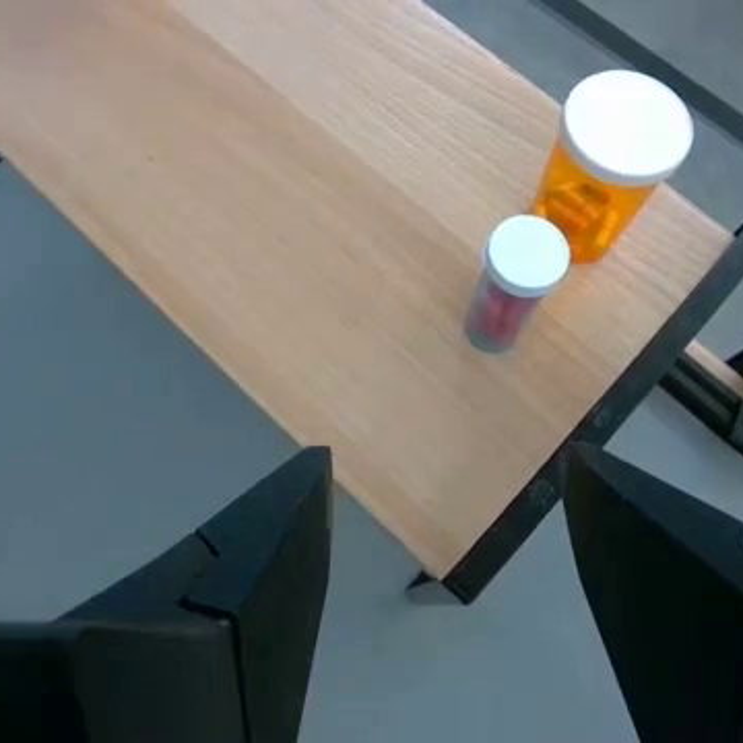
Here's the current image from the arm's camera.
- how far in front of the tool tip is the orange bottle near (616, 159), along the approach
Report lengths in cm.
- Around 13.6cm to go.
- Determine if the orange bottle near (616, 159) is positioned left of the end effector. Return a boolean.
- False
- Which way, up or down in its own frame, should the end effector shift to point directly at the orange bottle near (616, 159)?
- It's up.
